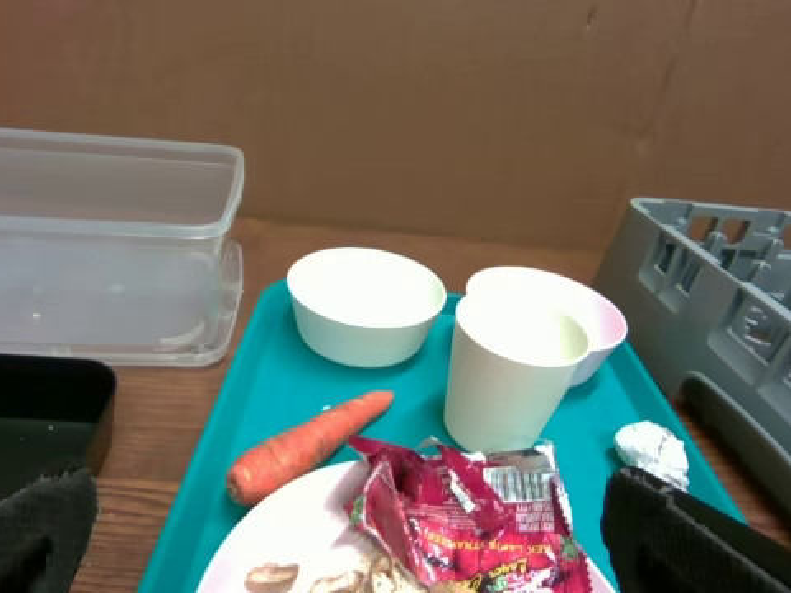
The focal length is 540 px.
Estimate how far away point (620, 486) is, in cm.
9.1
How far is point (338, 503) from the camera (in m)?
0.27
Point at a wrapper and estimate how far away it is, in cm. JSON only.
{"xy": [472, 511], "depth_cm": 25.8}
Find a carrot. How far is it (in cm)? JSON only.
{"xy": [313, 445], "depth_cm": 28.9}
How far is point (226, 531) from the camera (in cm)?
26.4
